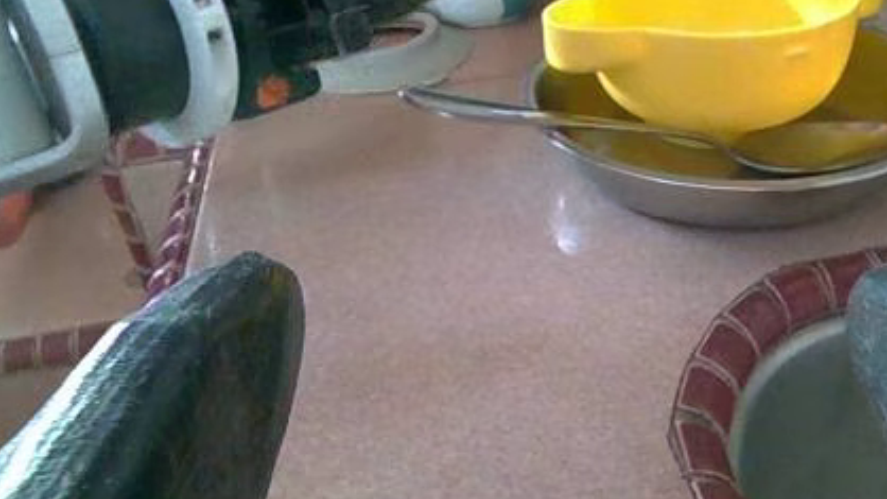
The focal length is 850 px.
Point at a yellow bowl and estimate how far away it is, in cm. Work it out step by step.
Position in the image: (724, 47)
Edges: (546, 46), (849, 46)
Apparent size = 849 − 546 = 303 px
Physical size ≈ 11.1 cm
Distance from the camera = focal length × physical size ÷ apparent size = 850 × 11.1 ÷ 303 = 31.1 cm
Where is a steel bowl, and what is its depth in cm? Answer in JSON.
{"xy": [663, 177], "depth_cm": 28.2}
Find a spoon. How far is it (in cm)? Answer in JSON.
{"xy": [813, 145], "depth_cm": 31.5}
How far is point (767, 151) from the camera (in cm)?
31.9
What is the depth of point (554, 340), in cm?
26.3
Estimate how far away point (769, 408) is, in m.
0.263
